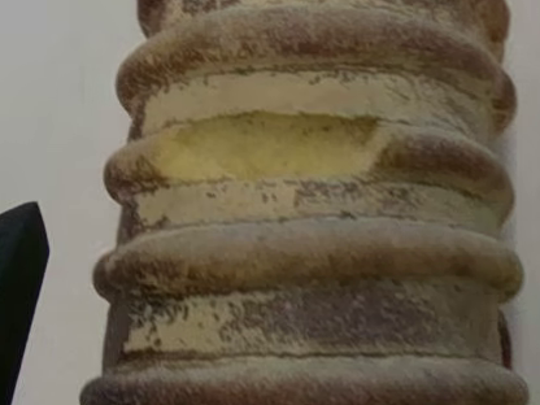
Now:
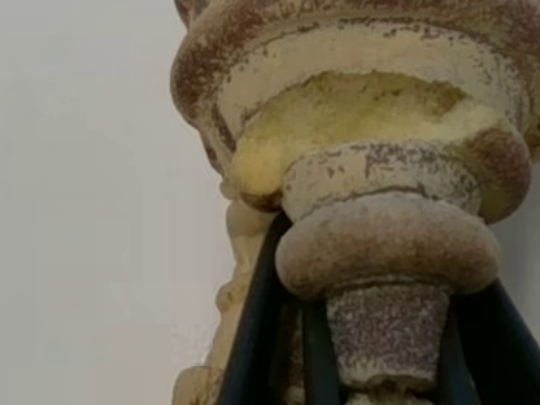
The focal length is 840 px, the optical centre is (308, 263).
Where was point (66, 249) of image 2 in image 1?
out of view
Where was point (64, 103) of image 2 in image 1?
out of view
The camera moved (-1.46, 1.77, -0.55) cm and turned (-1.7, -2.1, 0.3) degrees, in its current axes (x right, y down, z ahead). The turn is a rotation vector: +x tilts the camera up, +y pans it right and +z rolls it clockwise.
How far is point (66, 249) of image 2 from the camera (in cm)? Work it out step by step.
In image 1: out of view, so can't triangulate
Depth ~ 18.0 cm
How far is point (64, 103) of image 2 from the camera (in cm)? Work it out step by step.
In image 1: out of view, so can't triangulate
Depth ~ 18.7 cm
